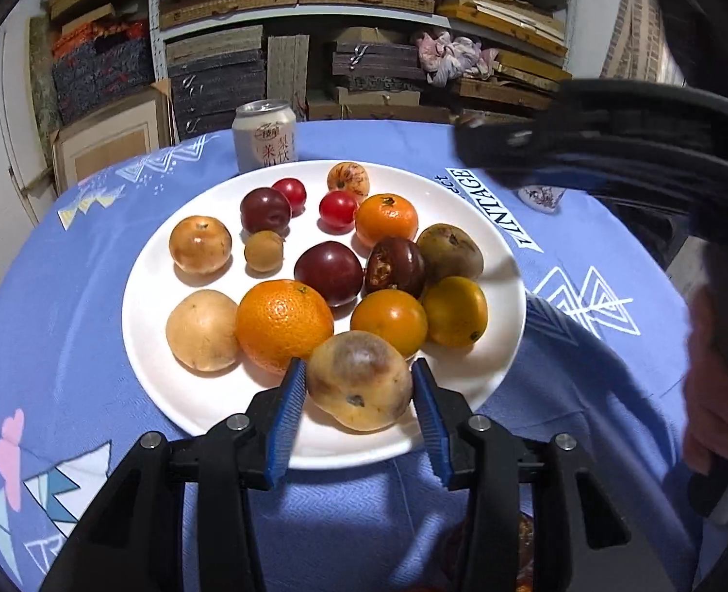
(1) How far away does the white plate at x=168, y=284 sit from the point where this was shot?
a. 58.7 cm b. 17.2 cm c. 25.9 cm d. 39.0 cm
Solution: b
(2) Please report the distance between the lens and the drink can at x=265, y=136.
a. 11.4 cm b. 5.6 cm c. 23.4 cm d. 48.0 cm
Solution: c
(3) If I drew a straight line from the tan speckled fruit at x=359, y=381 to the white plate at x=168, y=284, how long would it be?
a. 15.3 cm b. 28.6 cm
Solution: a
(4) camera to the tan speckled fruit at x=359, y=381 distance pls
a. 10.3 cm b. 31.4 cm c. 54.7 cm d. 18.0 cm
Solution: a
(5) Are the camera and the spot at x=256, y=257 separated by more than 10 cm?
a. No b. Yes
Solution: b
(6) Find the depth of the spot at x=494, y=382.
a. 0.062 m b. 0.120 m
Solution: b
